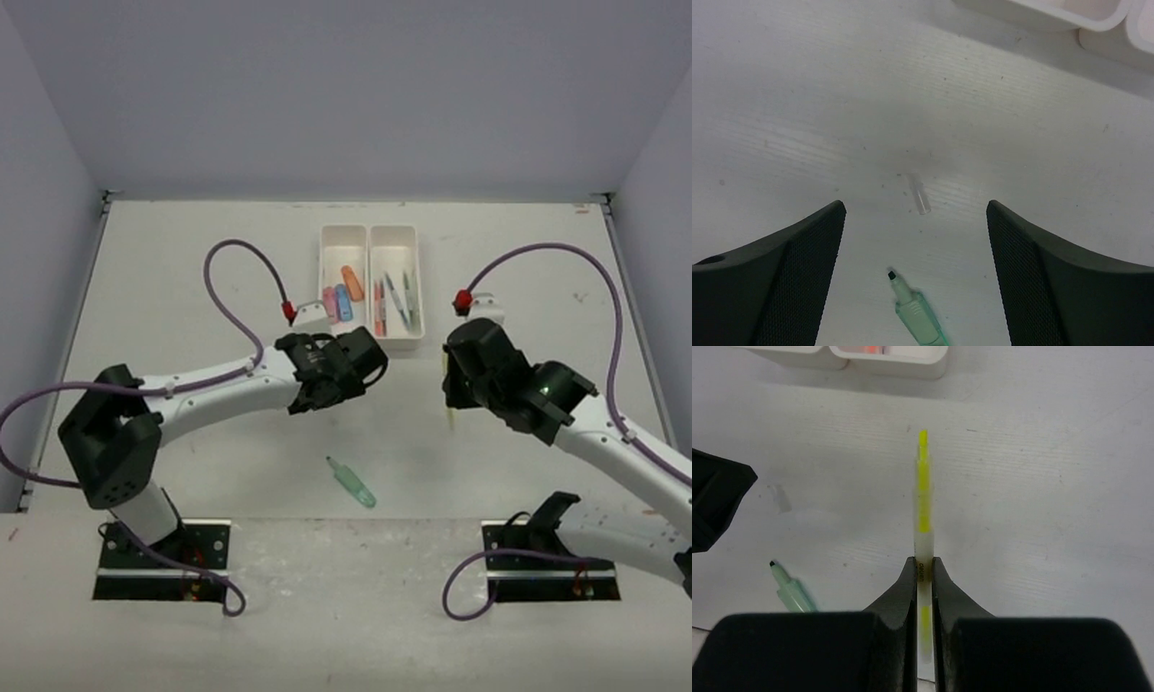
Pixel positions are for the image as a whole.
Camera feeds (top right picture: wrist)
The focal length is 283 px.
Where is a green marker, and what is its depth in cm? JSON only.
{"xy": [917, 317], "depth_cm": 24.7}
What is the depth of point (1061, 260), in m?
0.076
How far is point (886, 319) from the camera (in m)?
0.255
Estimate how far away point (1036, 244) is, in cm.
9.1
